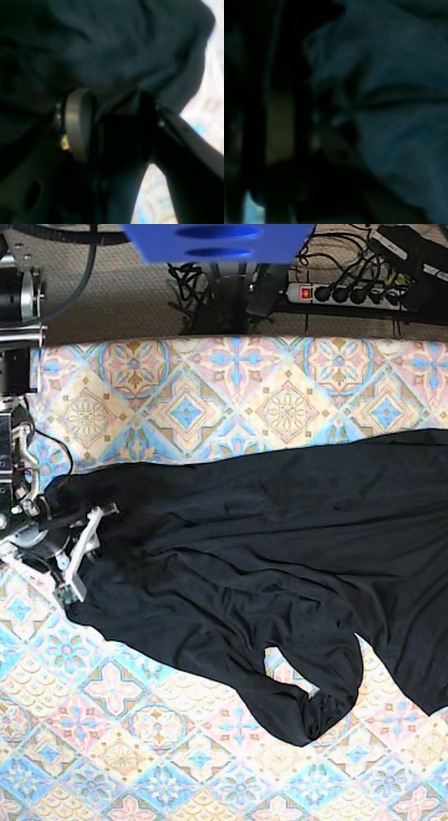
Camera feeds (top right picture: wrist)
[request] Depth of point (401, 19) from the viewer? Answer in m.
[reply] 0.135 m.
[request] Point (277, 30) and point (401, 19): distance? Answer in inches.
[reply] approx 2.0 in
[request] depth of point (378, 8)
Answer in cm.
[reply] Depth: 13.0 cm.
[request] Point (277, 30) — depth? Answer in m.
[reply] Roughly 0.105 m.
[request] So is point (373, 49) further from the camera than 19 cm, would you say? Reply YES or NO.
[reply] NO.
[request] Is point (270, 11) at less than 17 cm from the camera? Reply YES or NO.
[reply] YES.
